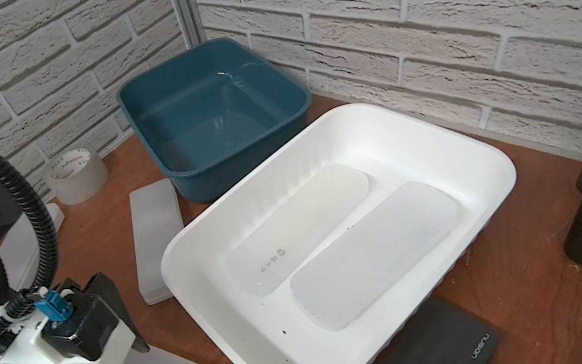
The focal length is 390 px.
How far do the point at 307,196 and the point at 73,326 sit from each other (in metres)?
0.349

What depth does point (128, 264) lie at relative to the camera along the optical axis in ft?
1.689

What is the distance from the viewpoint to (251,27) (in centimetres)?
80.3

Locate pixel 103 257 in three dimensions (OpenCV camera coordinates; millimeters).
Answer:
(-273, 103, 533)

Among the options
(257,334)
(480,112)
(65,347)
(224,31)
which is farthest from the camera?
(224,31)

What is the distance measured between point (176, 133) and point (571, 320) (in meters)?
0.634

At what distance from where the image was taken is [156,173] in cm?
65.6

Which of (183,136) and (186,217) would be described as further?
(183,136)

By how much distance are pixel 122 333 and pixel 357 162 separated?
39.0 cm

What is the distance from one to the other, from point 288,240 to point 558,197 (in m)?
0.315

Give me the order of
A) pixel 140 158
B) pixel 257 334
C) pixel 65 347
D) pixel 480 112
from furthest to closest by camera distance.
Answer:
pixel 140 158 → pixel 480 112 → pixel 257 334 → pixel 65 347

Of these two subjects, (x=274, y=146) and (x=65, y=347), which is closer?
(x=65, y=347)

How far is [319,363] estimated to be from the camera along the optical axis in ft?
1.235

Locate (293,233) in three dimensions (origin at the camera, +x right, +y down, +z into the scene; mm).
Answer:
(0, 61, 481)

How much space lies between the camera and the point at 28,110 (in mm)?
678

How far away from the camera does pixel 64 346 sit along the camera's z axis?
8.40 inches

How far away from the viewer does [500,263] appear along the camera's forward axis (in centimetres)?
43.0

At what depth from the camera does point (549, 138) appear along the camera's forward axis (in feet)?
1.839

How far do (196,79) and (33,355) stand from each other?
2.175 feet

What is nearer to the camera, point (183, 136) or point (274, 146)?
point (274, 146)

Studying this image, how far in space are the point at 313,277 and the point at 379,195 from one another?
0.483 feet

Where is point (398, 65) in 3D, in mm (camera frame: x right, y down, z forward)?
(162, -163, 649)

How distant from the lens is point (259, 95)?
73.7 cm
